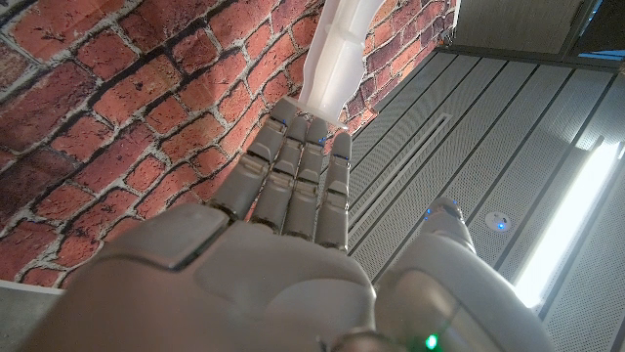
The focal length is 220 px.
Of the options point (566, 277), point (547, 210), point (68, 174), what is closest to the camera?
point (68, 174)

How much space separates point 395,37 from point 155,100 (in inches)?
31.01

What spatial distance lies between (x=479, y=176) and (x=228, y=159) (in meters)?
1.457

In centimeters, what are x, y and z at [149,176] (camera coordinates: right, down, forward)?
(-43.6, -1.7, 56.8)

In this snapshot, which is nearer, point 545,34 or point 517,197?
point 517,197

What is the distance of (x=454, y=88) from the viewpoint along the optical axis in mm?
1812

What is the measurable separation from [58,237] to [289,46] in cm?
66.6

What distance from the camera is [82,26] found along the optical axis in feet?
1.285

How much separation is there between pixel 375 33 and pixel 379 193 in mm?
961

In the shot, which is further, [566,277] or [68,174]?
[566,277]

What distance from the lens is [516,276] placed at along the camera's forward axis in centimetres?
102.3

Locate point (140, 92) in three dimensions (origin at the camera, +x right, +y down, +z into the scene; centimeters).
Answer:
(-38.9, -18.6, 47.9)

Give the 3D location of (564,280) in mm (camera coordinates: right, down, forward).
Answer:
(1102, 395, 963)

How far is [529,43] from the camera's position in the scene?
5.463ft

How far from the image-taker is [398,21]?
0.767 metres

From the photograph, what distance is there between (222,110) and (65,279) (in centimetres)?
47.7

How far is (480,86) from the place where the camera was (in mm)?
1732

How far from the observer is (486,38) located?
6.109ft

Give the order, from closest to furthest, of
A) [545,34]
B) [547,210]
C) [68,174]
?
1. [68,174]
2. [547,210]
3. [545,34]

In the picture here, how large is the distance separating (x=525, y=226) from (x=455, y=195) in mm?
340

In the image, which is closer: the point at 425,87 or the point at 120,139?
the point at 120,139

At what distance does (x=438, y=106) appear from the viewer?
5.776 feet

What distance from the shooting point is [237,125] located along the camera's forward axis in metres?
0.592
